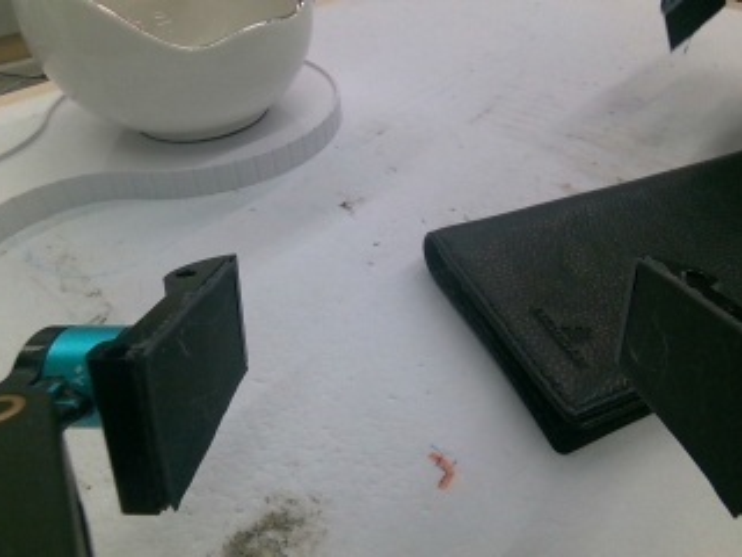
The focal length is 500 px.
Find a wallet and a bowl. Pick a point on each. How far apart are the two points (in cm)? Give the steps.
Wallet: pixel (733, 214), depth ≈ 21.1 cm
Bowl: pixel (177, 66), depth ≈ 21.2 cm
Gap across the image ≈ 24.4 cm
Depth gap = 21.2 - 21.1 = 0.1 cm
Straight-line distance = sqrt(gap across the image^2 + depth gap^2) = sqrt(24.4^2 + 0.1^2) = 24.4 cm
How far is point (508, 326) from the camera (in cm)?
16.5
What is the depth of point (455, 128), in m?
0.303
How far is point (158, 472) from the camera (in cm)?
7.1
